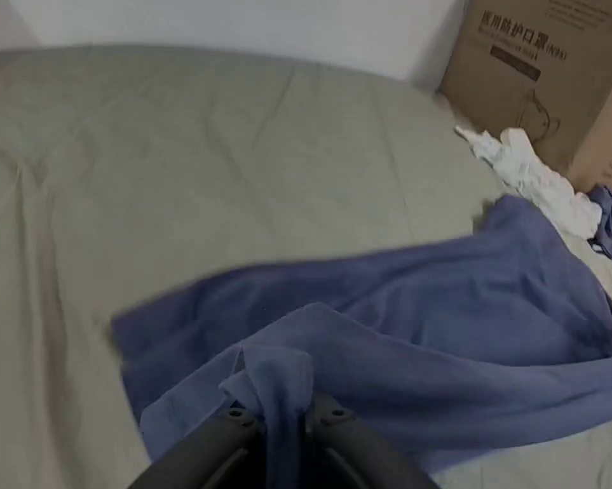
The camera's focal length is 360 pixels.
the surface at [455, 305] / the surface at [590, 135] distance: 54.9 cm.
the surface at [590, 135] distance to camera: 55.5 cm.
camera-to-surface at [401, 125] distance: 70.5 cm.
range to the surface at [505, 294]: 35.4 cm.
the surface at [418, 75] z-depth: 105.3 cm.
